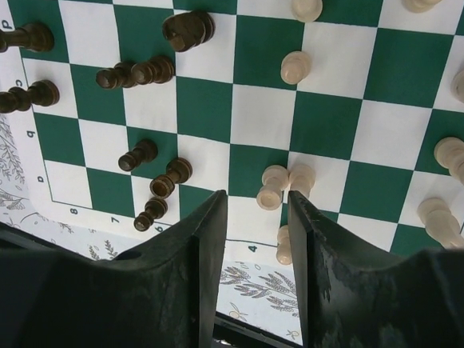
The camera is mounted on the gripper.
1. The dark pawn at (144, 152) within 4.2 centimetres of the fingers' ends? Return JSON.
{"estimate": false}
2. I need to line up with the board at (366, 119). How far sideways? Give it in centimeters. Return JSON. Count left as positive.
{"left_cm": -6.3}
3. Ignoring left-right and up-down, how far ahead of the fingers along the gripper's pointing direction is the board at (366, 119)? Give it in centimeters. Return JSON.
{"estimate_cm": 5.0}
